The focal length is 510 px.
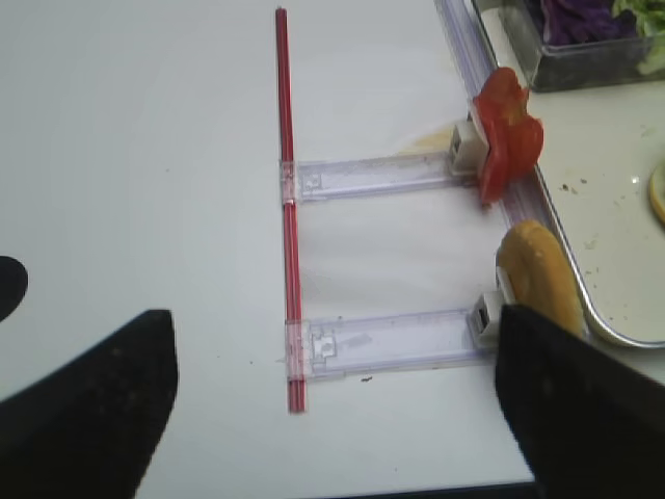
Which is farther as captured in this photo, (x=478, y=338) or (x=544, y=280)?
(x=478, y=338)

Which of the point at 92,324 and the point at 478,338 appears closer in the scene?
the point at 478,338

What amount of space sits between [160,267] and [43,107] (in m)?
0.22

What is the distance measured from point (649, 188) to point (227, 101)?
346 millimetres

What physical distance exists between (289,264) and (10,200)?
23.7 cm

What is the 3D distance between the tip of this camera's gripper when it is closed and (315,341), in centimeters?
21.9

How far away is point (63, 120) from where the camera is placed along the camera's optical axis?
0.46 m

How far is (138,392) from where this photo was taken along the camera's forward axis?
10.0 centimetres

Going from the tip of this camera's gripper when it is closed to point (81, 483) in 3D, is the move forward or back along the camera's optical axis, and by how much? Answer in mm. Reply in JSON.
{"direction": "back", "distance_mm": 42}

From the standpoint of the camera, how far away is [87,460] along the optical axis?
8.1 cm

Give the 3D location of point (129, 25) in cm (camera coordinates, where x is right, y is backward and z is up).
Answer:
(-20.8, -52.4, 20.4)

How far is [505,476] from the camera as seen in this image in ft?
0.94

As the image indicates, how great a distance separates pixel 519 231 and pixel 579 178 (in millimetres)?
144

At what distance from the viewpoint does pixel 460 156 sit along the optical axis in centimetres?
37.4

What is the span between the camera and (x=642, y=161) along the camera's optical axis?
39.2 cm

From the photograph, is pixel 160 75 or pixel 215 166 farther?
pixel 160 75

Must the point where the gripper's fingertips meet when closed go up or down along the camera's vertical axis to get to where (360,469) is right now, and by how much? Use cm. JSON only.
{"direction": "down", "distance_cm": 11.1}

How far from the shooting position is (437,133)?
0.42 metres

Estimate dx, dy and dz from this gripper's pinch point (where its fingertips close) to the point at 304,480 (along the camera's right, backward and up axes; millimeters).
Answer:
(-17, -171, -117)

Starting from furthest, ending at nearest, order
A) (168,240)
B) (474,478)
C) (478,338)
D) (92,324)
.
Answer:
(168,240), (92,324), (478,338), (474,478)

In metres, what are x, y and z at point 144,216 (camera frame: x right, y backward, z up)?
(-0.146, -0.396, 0.007)

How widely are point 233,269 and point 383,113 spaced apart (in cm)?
18.7

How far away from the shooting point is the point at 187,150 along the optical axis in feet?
1.41

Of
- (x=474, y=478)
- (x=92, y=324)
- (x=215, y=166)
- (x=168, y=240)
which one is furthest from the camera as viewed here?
(x=215, y=166)

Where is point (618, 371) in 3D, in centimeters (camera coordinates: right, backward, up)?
(4.8, -8.6, -2.4)

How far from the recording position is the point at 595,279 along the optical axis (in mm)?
344
